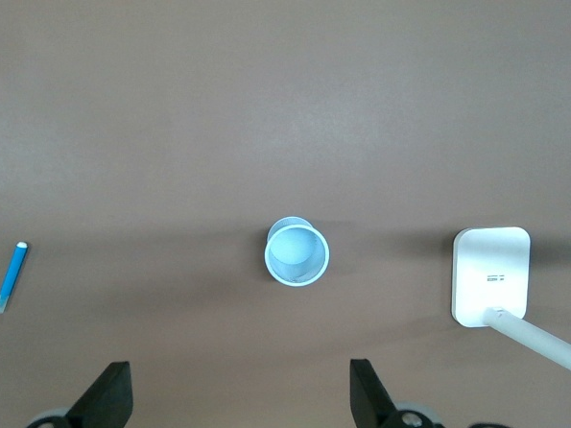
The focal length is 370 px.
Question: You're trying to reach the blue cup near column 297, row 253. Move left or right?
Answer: Right.

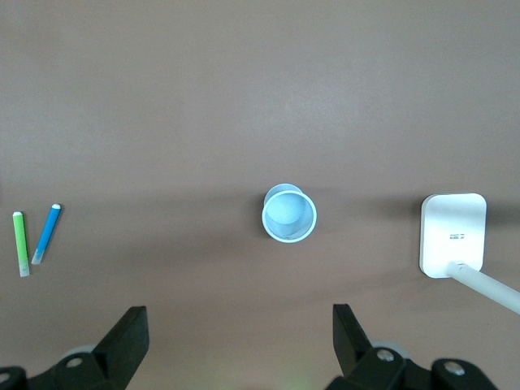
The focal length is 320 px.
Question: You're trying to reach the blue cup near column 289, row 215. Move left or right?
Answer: Right.

